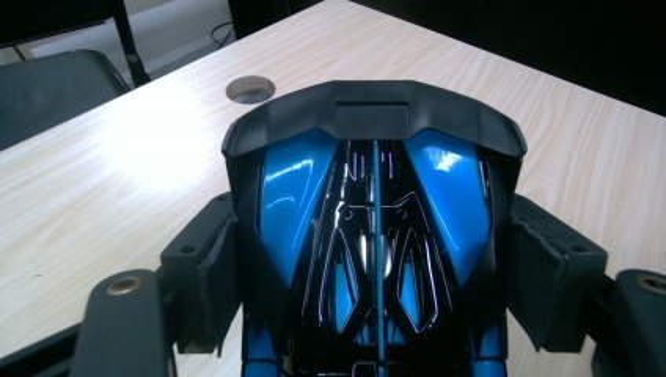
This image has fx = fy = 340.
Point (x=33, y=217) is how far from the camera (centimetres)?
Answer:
23.8 centimetres
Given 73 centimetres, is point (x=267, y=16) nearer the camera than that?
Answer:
no
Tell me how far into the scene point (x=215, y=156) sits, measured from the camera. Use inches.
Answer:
11.3 inches
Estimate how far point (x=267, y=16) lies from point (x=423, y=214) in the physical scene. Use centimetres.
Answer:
136.6 centimetres
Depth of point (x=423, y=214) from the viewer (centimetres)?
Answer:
7.4 centimetres
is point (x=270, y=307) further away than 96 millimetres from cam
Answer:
no
